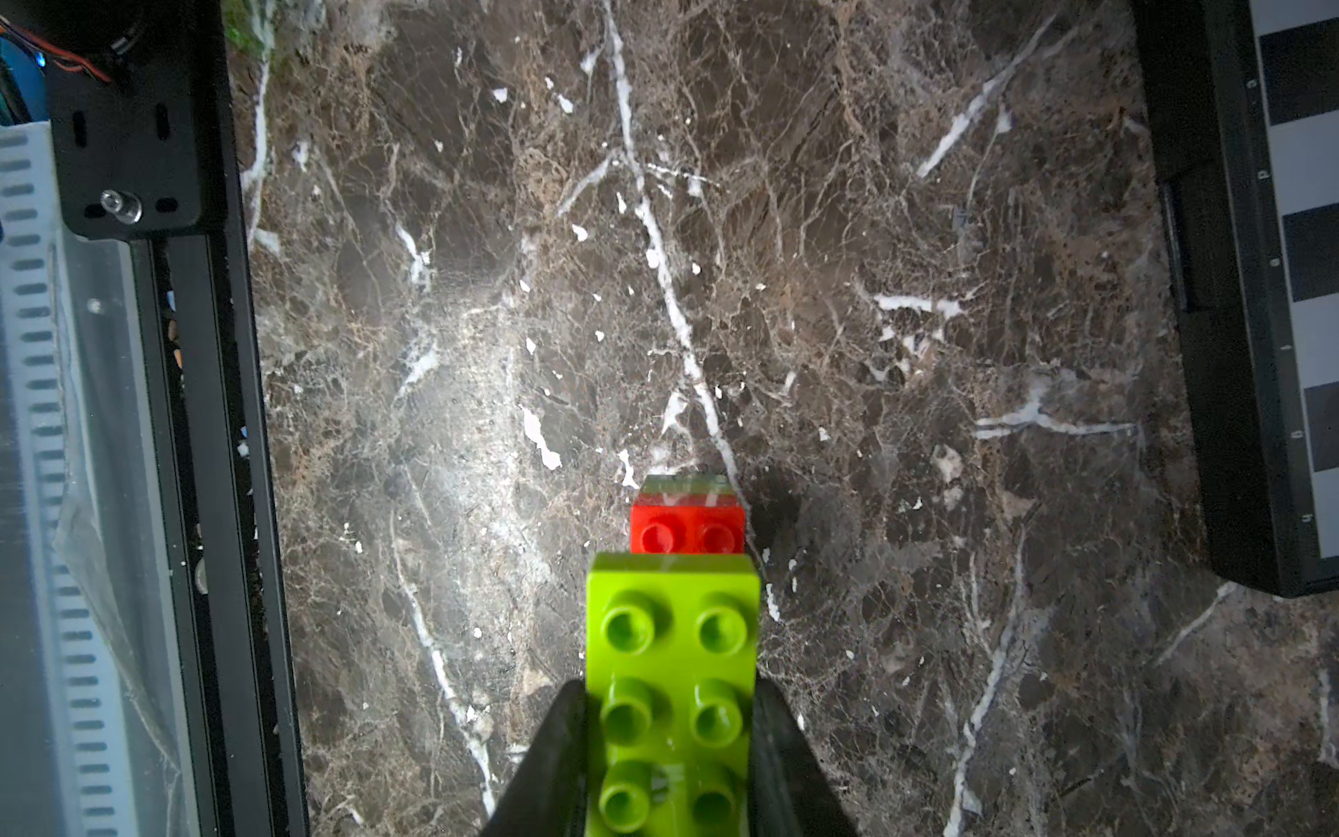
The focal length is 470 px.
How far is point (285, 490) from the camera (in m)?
0.235
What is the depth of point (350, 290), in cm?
22.7
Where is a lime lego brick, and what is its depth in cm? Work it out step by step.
Pixel: (671, 608)
Edges: (588, 694), (752, 696)
Size in pixels = √((752 − 588)² + (696 − 694)²) = 164 px
Real size ≈ 2.9 cm
Depth = focal length × real size / size in pixels = 470 × 2.9 / 164 = 8.3 cm
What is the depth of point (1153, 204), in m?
0.208
